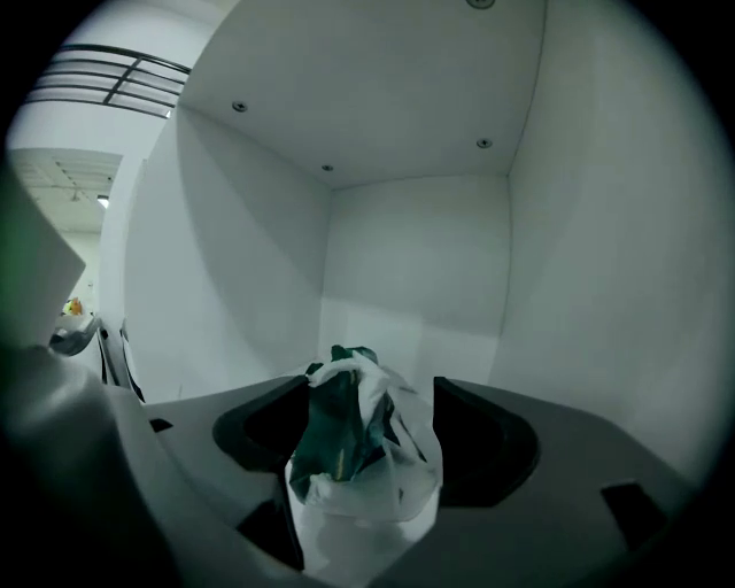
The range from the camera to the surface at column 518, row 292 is 0.14 metres.
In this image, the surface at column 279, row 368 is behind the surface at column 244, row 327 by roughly 0.05 metres.
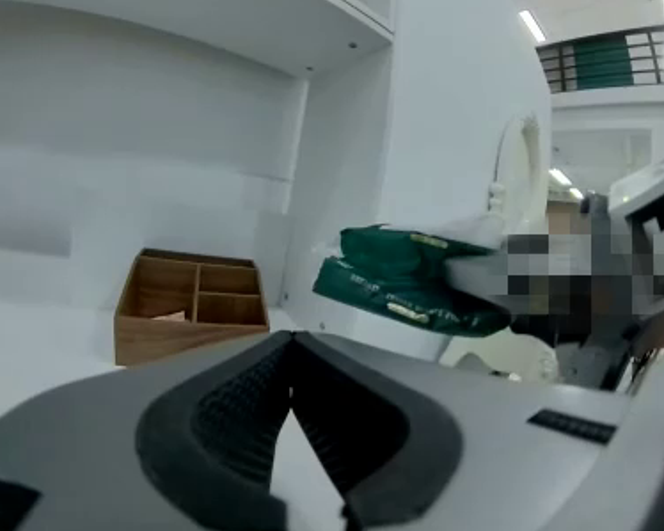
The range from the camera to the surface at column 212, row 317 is 0.37 metres.
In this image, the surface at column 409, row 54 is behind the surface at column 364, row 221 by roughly 0.06 metres.
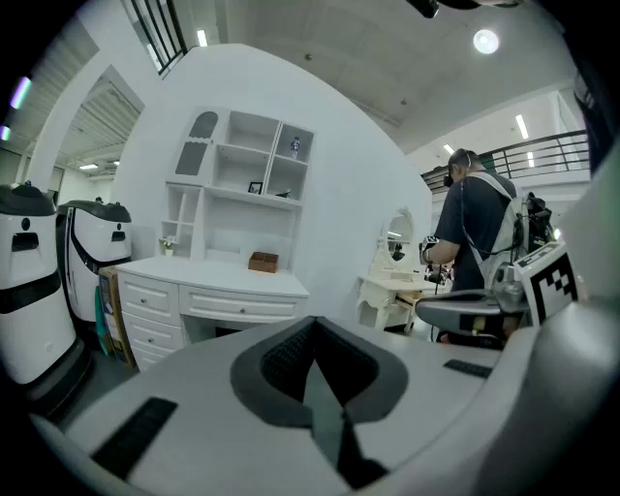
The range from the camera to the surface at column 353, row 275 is 1.45 metres.
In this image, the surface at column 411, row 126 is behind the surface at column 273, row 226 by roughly 2.30 metres.
